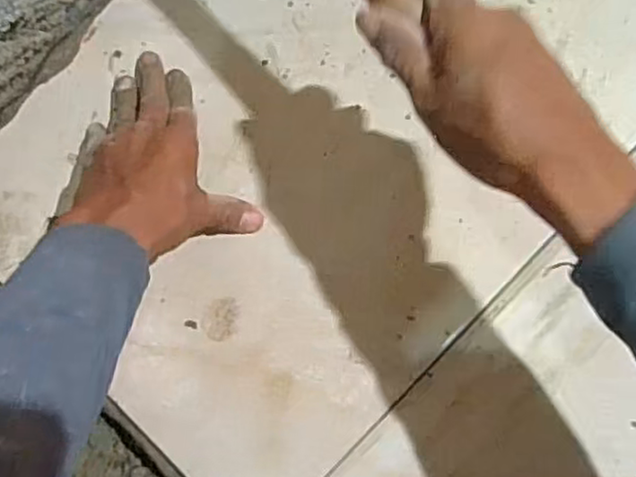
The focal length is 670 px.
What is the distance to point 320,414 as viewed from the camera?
0.503m

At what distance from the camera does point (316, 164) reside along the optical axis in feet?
1.654

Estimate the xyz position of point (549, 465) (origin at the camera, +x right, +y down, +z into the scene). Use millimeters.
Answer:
(163, 160, 484)

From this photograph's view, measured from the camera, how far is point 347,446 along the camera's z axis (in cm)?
50.0

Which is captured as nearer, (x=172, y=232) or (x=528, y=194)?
(x=528, y=194)

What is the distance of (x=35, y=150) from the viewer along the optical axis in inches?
20.97

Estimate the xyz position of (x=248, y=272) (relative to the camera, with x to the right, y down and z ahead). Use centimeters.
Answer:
(-5.3, 2.5, 51.0)

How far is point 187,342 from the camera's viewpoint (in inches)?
20.22

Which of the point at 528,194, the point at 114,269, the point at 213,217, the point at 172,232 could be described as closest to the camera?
the point at 528,194

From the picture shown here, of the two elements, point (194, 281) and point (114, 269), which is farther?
point (194, 281)

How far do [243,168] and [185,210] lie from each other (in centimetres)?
9.2

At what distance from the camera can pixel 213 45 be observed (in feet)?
1.709

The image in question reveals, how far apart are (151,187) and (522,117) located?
0.227 meters

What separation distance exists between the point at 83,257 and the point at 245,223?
16.9cm

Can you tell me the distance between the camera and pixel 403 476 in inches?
19.43

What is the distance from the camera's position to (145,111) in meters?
0.482

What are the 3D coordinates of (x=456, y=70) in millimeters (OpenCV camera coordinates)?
(66, -82, 321)

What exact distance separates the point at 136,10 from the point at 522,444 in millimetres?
442

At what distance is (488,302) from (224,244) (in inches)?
7.88

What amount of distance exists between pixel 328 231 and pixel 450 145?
18.5 centimetres

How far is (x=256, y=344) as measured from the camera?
0.510 metres

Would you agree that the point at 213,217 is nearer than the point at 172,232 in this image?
No

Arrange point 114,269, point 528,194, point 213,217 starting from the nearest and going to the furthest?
point 528,194 → point 114,269 → point 213,217
